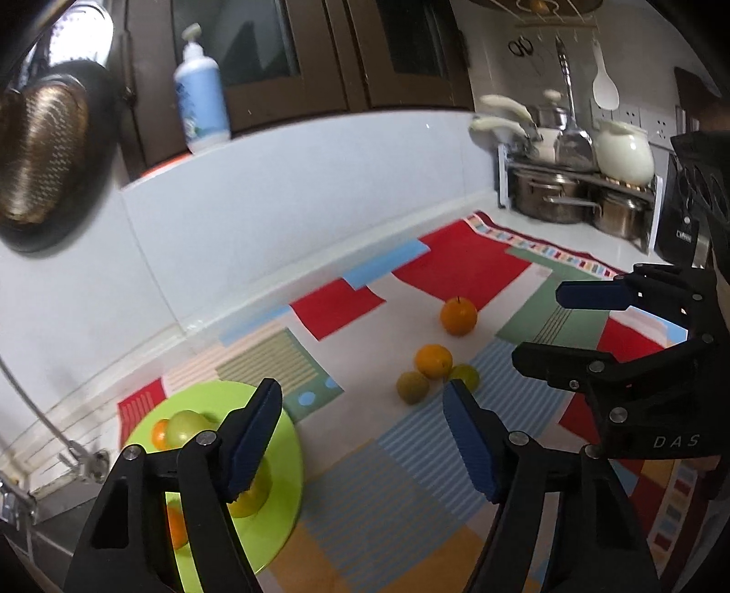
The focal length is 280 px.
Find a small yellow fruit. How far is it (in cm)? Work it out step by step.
Location: (411, 386)
Endpoints: (401, 398), (423, 375)
Size in pixels = sqrt((423 - 401)^2 + (398 - 375)^2) = 32 px
Physical size: about 2.7 cm
Depth = focal length * physical size / size in pixels = 280 * 2.7 / 32 = 23.6 cm
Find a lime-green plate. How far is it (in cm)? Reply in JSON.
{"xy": [264, 532], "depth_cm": 14.0}
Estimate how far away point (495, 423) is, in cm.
8.0
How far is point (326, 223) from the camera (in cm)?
39.2
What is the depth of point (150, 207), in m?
0.238
